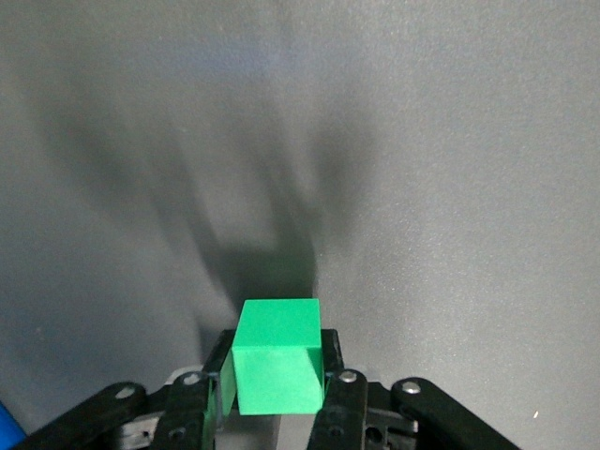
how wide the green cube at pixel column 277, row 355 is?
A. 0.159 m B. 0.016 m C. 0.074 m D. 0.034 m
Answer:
D
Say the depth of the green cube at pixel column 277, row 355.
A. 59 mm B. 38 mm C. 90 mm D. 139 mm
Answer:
D
